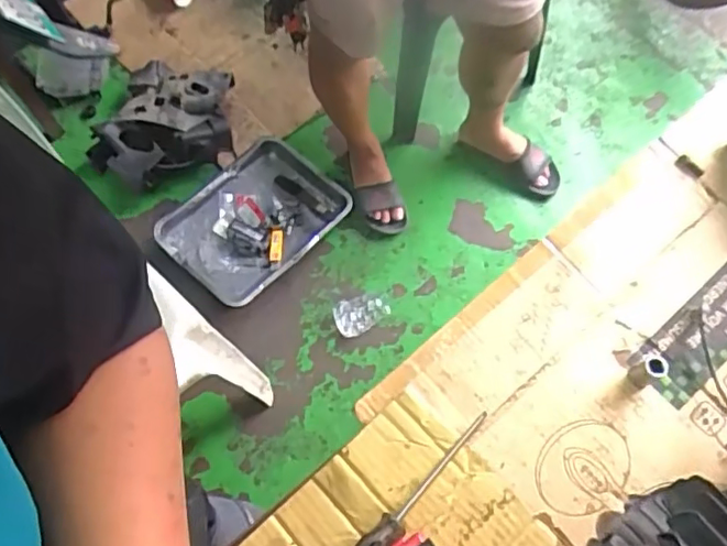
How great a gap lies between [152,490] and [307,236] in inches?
50.45

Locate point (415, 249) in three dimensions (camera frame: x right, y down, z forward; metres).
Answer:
(0.123, -0.057, 1.570)

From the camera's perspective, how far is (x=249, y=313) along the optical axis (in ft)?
4.726

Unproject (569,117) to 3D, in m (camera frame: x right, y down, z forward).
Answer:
(0.547, -0.416, 1.769)

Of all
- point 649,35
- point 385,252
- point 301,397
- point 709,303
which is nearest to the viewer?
point 709,303

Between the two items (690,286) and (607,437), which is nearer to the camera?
(607,437)

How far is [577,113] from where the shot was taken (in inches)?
69.25

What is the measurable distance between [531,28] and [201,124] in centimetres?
82.1

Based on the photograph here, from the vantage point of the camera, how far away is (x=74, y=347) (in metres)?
0.285

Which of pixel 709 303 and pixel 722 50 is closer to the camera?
pixel 709 303

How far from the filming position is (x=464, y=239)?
158.8 centimetres

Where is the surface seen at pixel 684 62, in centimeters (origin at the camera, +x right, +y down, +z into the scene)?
(91.8, -60.4, 191.8)

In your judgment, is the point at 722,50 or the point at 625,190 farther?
the point at 722,50

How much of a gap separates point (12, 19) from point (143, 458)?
49.85 inches

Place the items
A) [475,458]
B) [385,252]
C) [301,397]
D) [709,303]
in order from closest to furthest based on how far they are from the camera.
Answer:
[475,458]
[709,303]
[301,397]
[385,252]

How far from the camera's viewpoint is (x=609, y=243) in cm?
77.0

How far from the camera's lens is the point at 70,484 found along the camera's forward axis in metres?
0.296

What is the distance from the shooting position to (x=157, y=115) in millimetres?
1597

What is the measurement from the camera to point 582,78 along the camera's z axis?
181.6 cm

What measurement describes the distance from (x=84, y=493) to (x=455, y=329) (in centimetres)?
47.3

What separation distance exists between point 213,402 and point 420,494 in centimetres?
84.3

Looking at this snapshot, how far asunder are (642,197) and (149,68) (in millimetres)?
1348

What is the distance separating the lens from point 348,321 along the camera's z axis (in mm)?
1451
